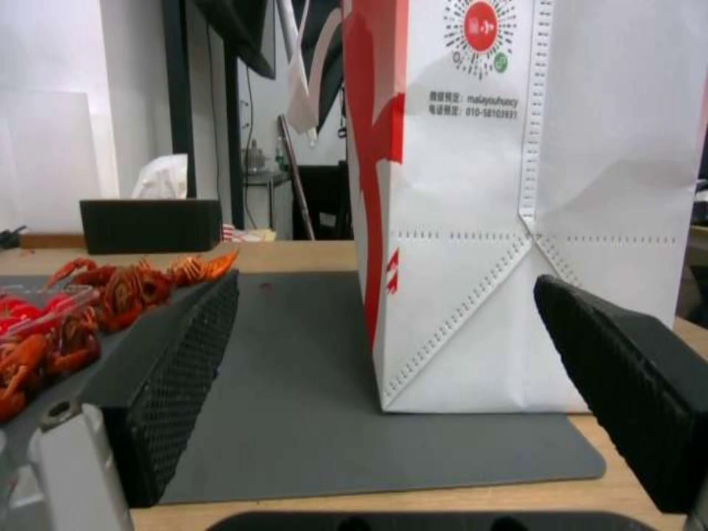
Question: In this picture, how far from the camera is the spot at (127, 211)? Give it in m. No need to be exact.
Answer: Roughly 0.67m from the viewpoint.

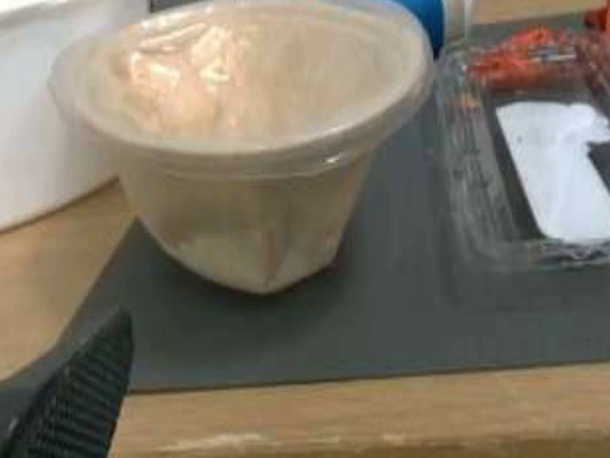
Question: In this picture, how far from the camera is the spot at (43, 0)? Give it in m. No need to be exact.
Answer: Roughly 0.33m from the viewpoint.

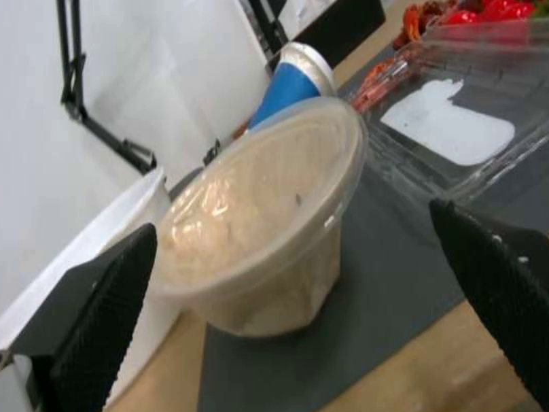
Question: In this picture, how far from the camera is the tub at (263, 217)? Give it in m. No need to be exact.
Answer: Roughly 0.27m from the viewpoint.

